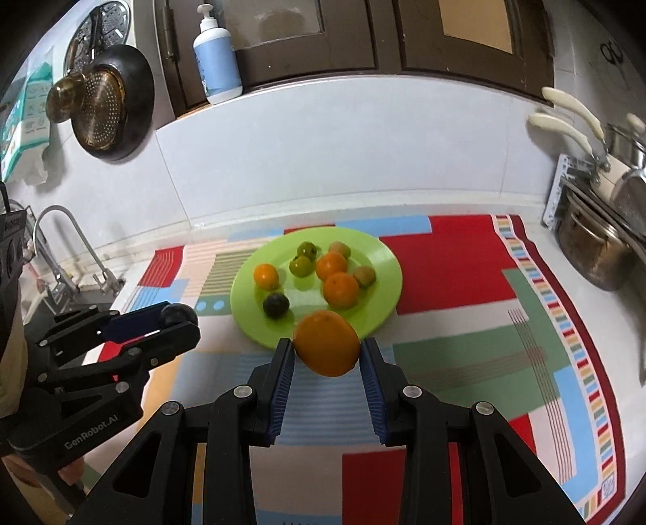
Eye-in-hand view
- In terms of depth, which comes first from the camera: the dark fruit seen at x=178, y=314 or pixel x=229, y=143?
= dark fruit seen at x=178, y=314
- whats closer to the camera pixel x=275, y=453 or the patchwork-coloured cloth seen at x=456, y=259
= pixel x=275, y=453
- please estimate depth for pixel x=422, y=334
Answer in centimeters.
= 25.1
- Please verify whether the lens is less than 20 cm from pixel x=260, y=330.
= Nope
